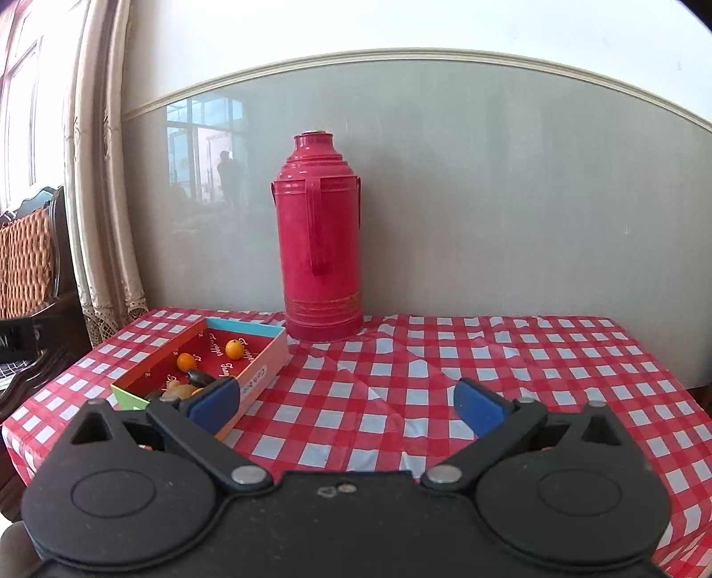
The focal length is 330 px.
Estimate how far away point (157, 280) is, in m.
0.803
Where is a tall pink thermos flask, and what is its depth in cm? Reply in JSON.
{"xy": [321, 240], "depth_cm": 51.4}
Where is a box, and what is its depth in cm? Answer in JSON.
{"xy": [262, 359], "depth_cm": 44.4}
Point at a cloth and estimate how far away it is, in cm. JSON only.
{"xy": [489, 356], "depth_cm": 50.8}
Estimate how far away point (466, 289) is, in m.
0.658
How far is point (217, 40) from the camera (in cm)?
55.7
